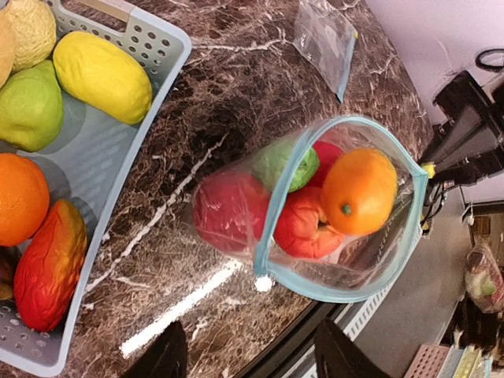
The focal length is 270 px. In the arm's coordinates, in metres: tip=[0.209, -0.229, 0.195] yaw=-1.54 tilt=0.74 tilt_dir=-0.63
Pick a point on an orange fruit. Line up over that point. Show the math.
Orange fruit: at (25, 197)
Spot straight below the gripper: (160, 269)
Error right in the image ≈ -0.119 m
Error up in the image ≈ 0.061 m
Image right, in the arm's axes = (cos(yaw), sin(yaw)) = (cos(-1.54), sin(-1.54)) = (0.031, -1.000)
Image up, in the arm's axes = (-sin(yaw), cos(yaw)) = (1.000, 0.031)
Move = error right × image right + error up × image up = -0.119 × (0.031, -1.000) + 0.061 × (1.000, 0.031) = (0.057, 0.121) m
New position = tip + move = (0.209, -0.229) + (0.057, 0.121) = (0.266, -0.108) m
Length of the move = √(0.057² + 0.121²) = 0.134 m
Lined up before moving (within 0.02 m)? 0.134 ≥ 0.02, so no
